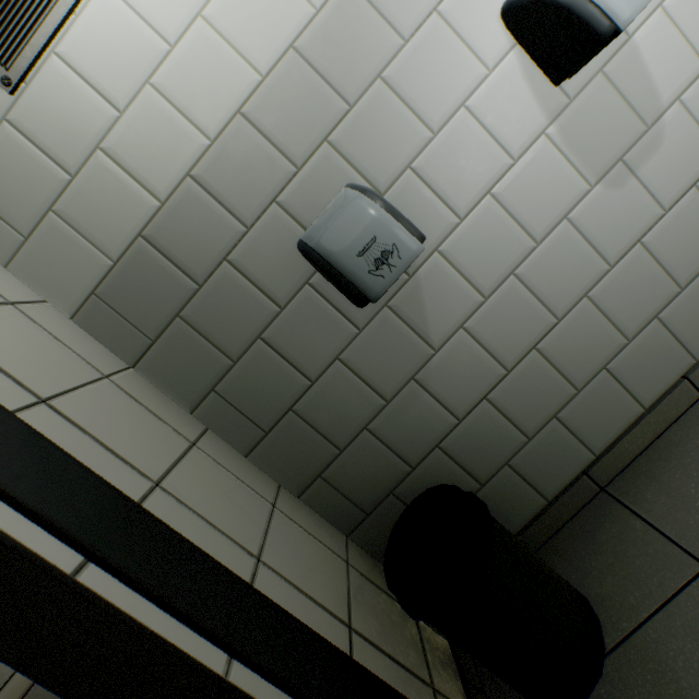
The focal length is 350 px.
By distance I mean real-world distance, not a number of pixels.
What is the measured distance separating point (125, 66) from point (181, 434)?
3.73ft

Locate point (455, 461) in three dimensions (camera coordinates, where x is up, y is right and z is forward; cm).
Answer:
(-42, 40, 132)

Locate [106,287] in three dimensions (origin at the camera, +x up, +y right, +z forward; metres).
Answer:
(0.20, -0.81, 1.16)

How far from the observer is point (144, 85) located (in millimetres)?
1065

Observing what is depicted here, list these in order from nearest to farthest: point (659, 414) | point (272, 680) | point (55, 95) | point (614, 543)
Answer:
point (272, 680)
point (55, 95)
point (614, 543)
point (659, 414)

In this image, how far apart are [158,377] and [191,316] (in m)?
0.25

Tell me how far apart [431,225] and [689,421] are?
118 cm

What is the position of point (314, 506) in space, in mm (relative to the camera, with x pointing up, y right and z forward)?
(-594, -134, 1324)

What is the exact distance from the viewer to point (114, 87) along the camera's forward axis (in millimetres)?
1063

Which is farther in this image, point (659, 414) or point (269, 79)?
point (659, 414)

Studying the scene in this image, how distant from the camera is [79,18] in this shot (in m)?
1.03

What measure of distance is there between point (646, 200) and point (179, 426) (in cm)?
174

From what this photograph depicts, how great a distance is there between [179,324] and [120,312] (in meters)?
0.20

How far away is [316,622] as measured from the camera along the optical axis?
3.00ft

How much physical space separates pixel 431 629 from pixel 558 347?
3.68ft

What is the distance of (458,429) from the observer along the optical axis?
4.25 feet

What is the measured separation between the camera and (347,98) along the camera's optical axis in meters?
1.10

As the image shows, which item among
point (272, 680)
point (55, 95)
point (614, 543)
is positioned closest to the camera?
point (272, 680)

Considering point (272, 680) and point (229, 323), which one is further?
point (229, 323)

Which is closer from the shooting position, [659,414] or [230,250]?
[230,250]

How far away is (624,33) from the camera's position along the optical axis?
1.10 metres

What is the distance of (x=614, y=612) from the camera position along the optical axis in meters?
1.05

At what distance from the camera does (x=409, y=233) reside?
0.96m
